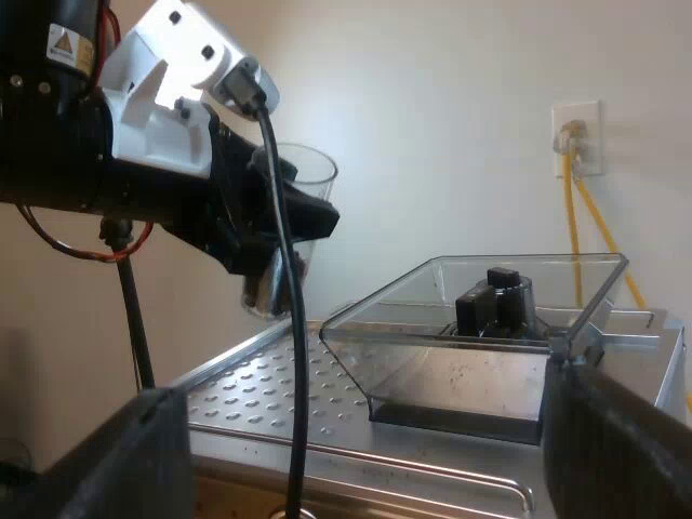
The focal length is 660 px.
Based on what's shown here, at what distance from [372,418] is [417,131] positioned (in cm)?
91.4

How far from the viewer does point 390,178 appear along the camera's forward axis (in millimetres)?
1250

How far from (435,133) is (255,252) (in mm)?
910

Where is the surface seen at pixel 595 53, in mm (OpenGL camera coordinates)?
(375, 342, -1043)

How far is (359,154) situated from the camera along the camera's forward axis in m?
1.270

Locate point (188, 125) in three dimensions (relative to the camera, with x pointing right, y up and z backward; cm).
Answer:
(-8.5, 7.5, -33.9)

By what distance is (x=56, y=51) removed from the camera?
293mm

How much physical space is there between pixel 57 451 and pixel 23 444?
16.5cm

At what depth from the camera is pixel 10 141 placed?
288 millimetres

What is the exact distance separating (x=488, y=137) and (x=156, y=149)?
90.3 centimetres

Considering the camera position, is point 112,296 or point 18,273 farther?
point 18,273

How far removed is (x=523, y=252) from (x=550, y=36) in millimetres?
357

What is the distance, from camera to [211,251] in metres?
0.343

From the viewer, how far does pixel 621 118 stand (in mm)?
1045

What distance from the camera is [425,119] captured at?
1.193m

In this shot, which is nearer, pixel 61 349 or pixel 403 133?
pixel 403 133

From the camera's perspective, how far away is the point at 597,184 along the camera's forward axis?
108.3 centimetres

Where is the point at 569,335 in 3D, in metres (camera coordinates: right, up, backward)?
(0.098, -0.029, -0.305)

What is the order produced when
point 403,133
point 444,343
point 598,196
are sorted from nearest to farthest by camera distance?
point 444,343
point 598,196
point 403,133

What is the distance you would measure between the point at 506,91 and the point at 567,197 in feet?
0.673

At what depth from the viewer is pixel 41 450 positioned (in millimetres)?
2023

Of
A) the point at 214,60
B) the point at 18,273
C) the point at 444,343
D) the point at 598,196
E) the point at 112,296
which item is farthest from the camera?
the point at 18,273

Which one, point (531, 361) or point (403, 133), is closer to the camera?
point (531, 361)
